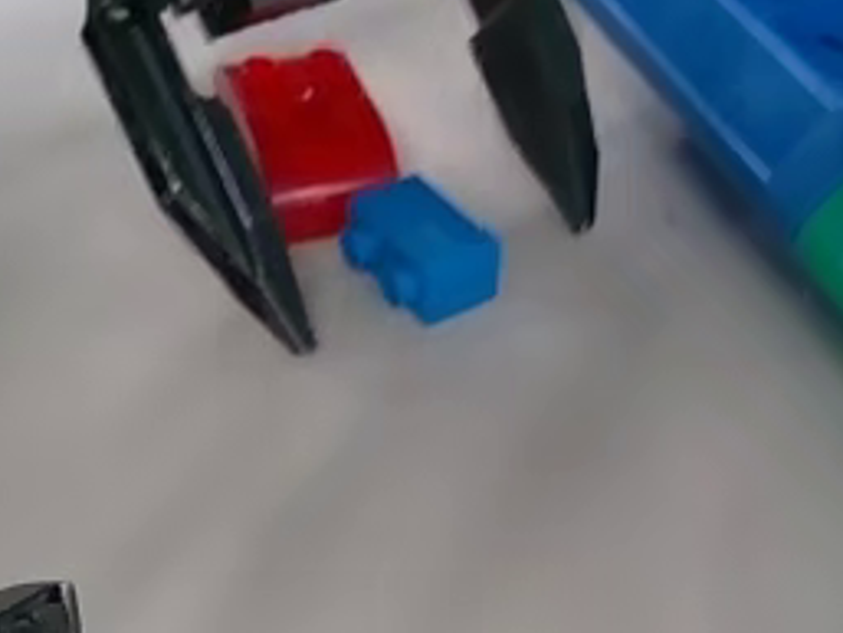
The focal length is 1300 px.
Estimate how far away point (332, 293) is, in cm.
28.6
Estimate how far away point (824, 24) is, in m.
0.35
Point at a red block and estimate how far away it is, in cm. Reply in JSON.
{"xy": [319, 139], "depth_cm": 29.7}
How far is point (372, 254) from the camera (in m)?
0.29
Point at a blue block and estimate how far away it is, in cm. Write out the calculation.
Position in the image: (434, 264)
Edge pixels: (356, 201), (483, 300)
Size in the image = √((483 - 356)² + (300 - 201)²) = 161 px
True size ≈ 3.6 cm
Distance from the camera = focal length · true size / size in the image = 1300 · 3.6 / 161 = 29.1 cm
